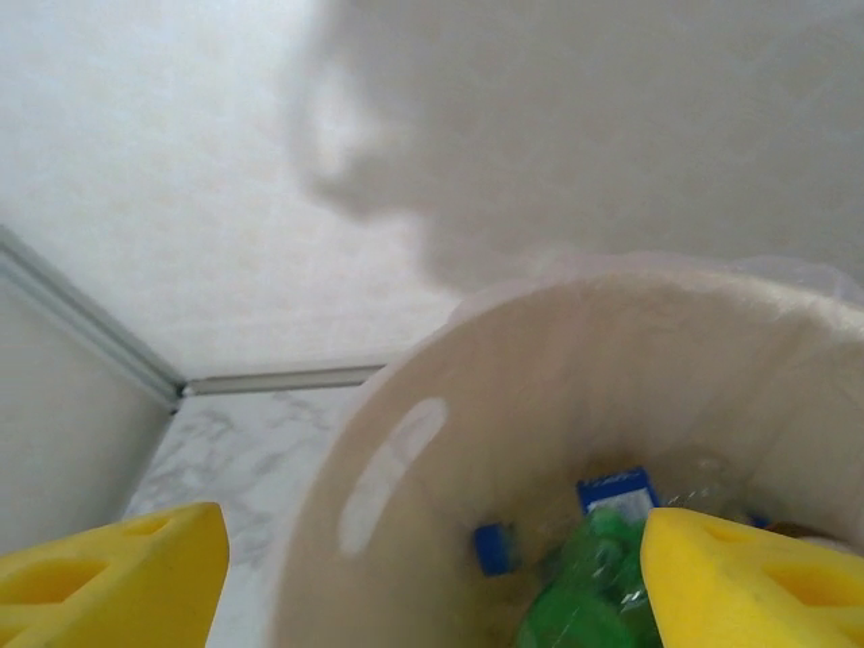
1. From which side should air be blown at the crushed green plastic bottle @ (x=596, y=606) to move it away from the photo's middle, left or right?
Left
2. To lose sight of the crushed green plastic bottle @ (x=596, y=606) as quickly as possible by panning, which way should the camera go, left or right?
Left
